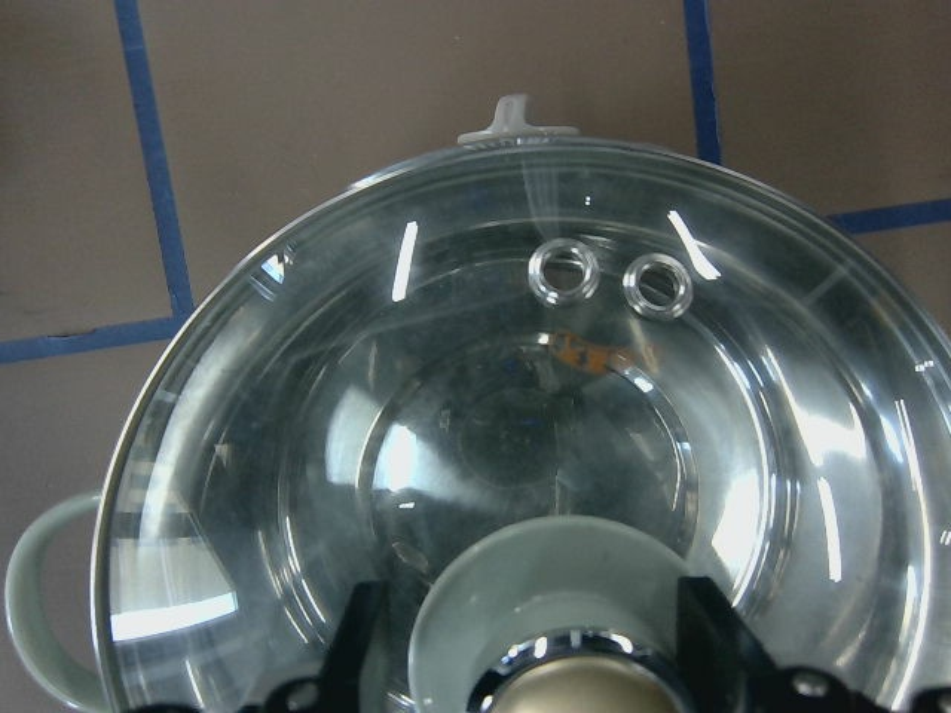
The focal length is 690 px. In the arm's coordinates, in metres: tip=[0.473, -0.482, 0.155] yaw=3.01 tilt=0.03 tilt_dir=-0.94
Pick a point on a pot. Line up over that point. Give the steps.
Pot: pixel (529, 349)
Where the gripper would land: (531, 609)
Offset right in the picture ≈ 0.004 m
Offset up in the picture ≈ 0.055 m
Picture right, in the arm's axes = (cos(yaw), sin(yaw)) = (cos(3.01), sin(3.01)) = (-0.991, 0.131)
Picture up, in the arm's axes = (-sin(yaw), cos(yaw)) = (-0.131, -0.991)
Move = offset right · picture right + offset up · picture up = 0.004 · (-0.991, 0.131) + 0.055 · (-0.131, -0.991) = (-0.011, -0.054) m
New position = tip + move = (0.473, -0.482) + (-0.011, -0.054) = (0.462, -0.536) m
Length of the move = √((-0.011)² + (-0.054)²) = 0.055 m
Already lined up (within 0.02 m)? 0.055 ≥ 0.02, so no
